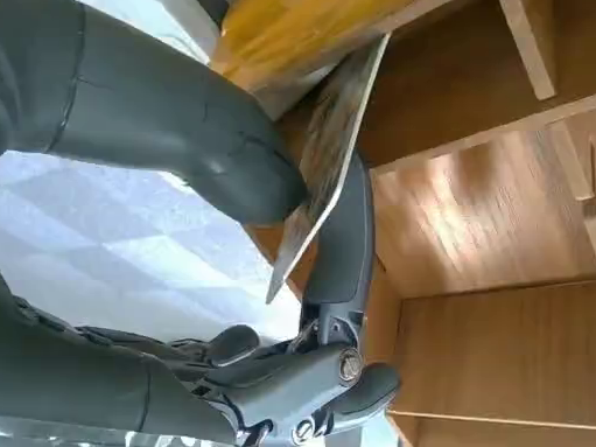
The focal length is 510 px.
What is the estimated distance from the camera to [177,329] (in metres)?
3.769

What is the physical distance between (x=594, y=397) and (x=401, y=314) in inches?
3.40

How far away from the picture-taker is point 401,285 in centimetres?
23.1

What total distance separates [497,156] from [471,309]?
0.240 feet

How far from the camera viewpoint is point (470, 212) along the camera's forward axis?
0.191 meters

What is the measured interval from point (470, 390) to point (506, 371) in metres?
0.016

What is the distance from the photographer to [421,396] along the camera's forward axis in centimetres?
20.3

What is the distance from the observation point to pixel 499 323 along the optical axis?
201 mm

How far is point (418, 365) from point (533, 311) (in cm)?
5.2

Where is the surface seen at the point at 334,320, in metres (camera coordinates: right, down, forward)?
(0.010, 0.026, 0.136)

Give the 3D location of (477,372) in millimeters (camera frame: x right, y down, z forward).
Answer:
(71, 59, 195)

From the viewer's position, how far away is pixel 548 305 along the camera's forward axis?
194 mm

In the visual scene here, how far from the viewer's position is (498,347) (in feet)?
0.643

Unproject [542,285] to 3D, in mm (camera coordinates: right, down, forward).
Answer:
(100, 25, 201)

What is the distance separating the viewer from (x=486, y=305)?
0.209 meters

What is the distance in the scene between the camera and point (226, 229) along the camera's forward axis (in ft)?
7.242
